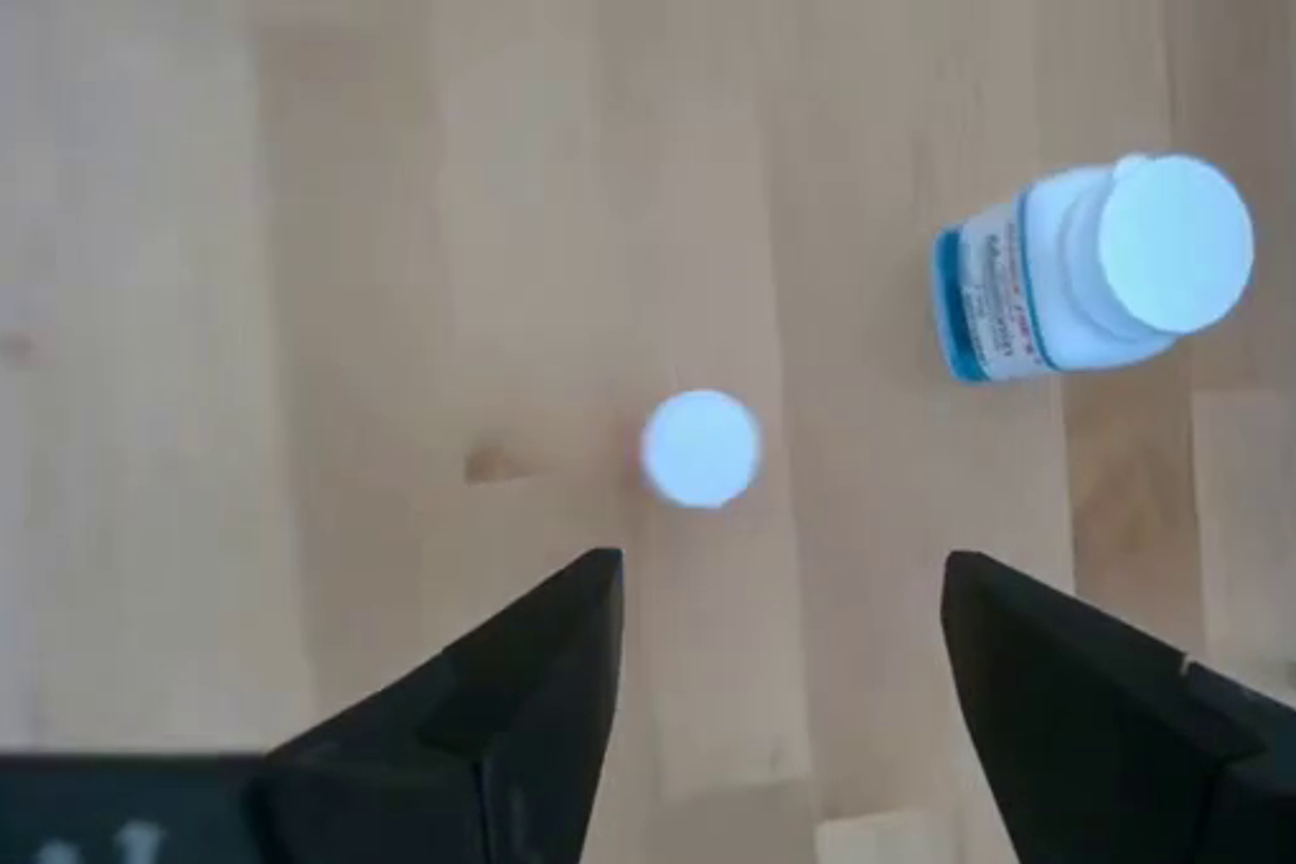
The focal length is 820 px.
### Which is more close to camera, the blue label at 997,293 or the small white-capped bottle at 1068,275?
the small white-capped bottle

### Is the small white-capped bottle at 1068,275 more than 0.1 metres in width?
no

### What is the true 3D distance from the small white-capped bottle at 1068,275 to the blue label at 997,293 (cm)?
3.0 centimetres

